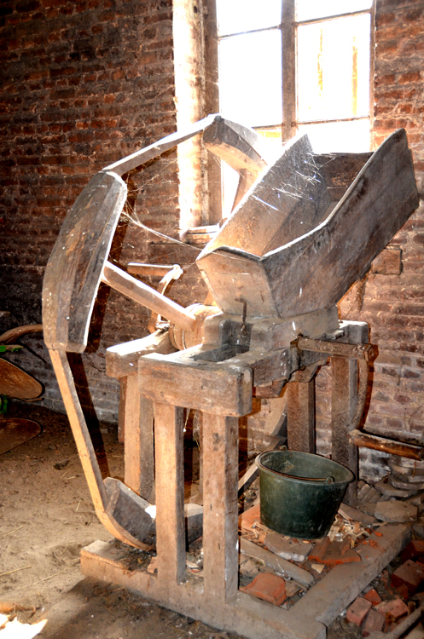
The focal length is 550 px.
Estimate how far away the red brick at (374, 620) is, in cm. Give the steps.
Endpoints: (376, 611), (365, 636)
Actual size ≈ 12.5 cm
Apparent size = √((376 − 365)² + (636 − 611)²) = 27 px
Distance from the camera = focal length × actual size ÷ apparent size = 550 × 12.5 ÷ 27 = 254.6 cm
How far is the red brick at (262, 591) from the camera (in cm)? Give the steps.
Endpoints: (240, 587), (281, 604)
Actual size ≈ 20.6 cm
Apparent size = √((281 − 240)² + (604 − 587)²) = 44 px
Distance from the camera = focal length × actual size ÷ apparent size = 550 × 20.6 ÷ 44 = 257.5 cm
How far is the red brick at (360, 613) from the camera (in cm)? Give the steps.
Endpoints: (364, 598), (350, 622)
Actual size ≈ 12.7 cm
Apparent size = √((364 − 350)² + (622 − 598)²) = 28 px
Distance from the camera = focal length × actual size ÷ apparent size = 550 × 12.7 ÷ 28 = 249.5 cm
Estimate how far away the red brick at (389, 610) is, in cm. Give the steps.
Endpoints: (379, 612), (402, 600)
Actual size ≈ 12.4 cm
Apparent size = √((402 − 379)² + (612 − 600)²) = 26 px
Distance from the camera = focal length × actual size ÷ apparent size = 550 × 12.4 ÷ 26 = 262.3 cm
